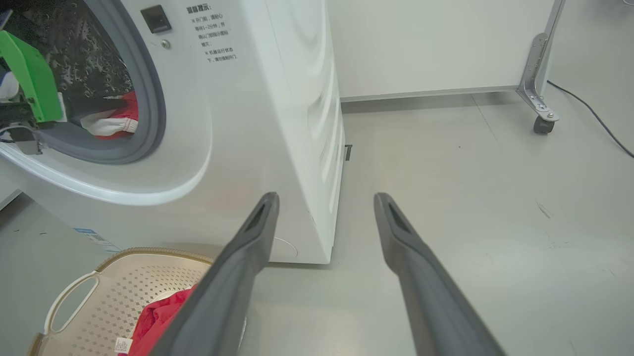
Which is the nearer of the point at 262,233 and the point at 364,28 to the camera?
the point at 262,233

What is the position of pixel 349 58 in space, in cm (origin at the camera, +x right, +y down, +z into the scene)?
(11.4, -41.9, 74.1)

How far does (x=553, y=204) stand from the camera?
0.500 meters

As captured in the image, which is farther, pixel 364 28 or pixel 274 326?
pixel 364 28

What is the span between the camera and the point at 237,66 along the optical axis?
219mm

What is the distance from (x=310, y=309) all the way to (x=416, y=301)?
0.427 meters

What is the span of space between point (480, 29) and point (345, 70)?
1.251 feet

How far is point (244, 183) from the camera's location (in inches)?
12.98

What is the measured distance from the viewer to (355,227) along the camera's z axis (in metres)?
0.559

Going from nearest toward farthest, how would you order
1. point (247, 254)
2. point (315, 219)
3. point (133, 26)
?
1. point (247, 254)
2. point (133, 26)
3. point (315, 219)

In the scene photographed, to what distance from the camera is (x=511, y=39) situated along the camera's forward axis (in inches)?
25.05

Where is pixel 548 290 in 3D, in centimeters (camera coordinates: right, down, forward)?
(40.4, 16.6, 39.2)

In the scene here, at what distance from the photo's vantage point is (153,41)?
0.751ft

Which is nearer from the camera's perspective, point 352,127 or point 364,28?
point 364,28

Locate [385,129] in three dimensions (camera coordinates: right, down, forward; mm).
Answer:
(240, -214, 800)

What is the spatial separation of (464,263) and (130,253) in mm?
623

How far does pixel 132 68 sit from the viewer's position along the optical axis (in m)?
0.248

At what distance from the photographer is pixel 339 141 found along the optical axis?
25.93 inches

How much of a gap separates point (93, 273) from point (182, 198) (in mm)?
235

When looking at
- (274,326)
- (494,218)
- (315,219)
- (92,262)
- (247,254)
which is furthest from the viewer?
(92,262)

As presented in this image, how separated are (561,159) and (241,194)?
2.513 ft

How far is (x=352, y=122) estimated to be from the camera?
2.841ft

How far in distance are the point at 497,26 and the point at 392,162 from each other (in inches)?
17.95
